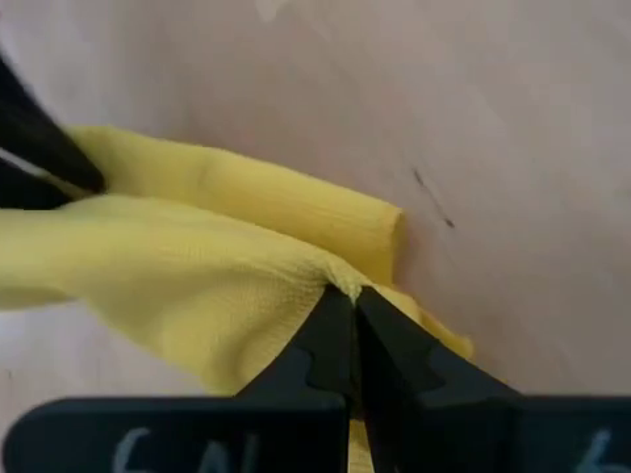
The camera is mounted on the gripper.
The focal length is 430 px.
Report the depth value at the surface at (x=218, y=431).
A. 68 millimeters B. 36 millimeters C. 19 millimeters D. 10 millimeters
B

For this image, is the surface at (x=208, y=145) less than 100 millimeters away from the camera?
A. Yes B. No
B

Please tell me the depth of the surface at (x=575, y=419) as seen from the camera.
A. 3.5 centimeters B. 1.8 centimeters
A

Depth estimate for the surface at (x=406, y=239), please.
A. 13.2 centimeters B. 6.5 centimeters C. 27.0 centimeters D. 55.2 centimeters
A

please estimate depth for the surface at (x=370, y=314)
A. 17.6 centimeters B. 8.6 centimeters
B

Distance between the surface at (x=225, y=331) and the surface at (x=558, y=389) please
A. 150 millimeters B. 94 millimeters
B

